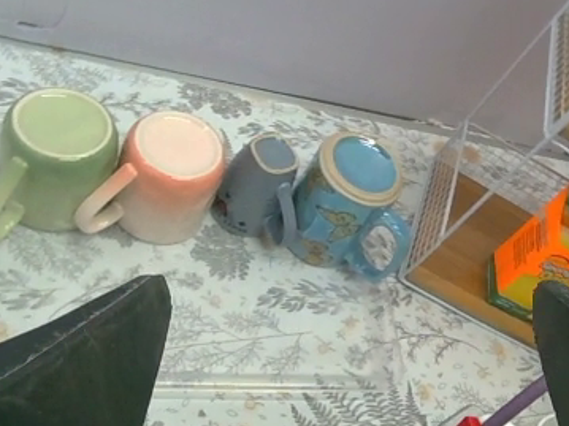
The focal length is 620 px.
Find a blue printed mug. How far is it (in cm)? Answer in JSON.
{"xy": [352, 182], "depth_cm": 54.2}
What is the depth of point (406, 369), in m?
0.602
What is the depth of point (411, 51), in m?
0.739
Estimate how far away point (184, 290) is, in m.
0.545
